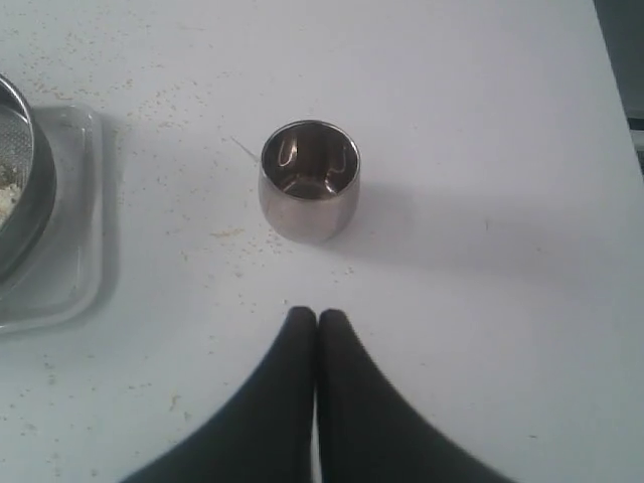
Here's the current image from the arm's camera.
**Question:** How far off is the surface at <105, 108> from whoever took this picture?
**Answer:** 450 millimeters.

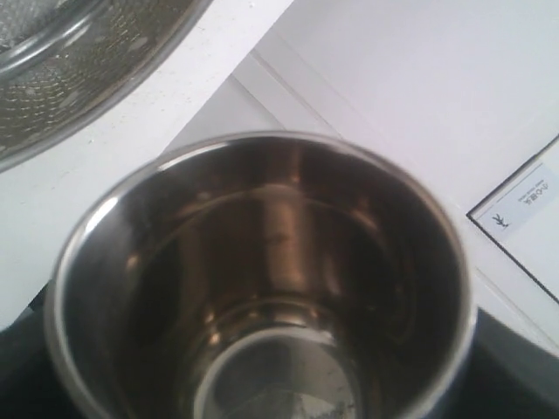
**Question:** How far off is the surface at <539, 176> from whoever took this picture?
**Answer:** 800 millimeters.

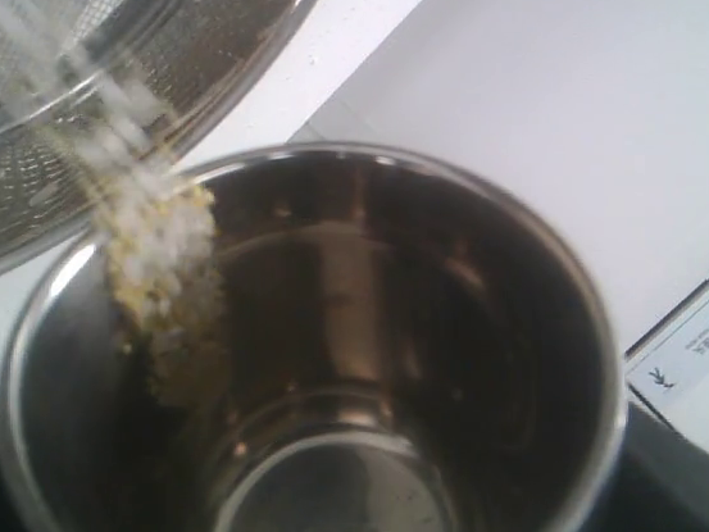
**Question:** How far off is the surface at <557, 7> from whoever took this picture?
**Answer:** 869 millimeters.

